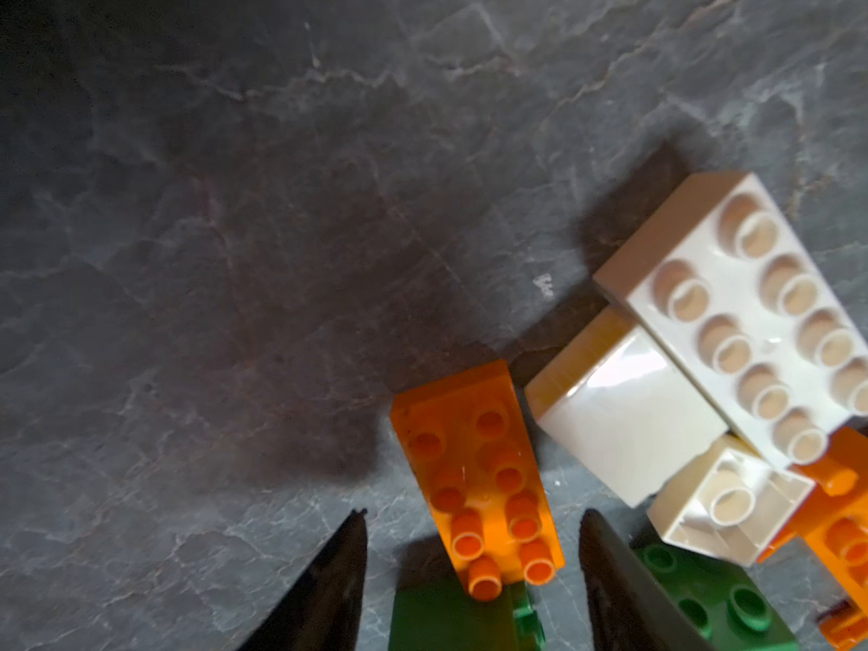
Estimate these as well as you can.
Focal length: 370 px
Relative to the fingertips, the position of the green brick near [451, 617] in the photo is lower.
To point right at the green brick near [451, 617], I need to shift 0.3 inches to the left and 1.4 inches down.
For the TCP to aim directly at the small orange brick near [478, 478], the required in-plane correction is 0.1 inches to the right and 0.4 inches up.
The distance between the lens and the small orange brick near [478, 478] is 3.8 inches.
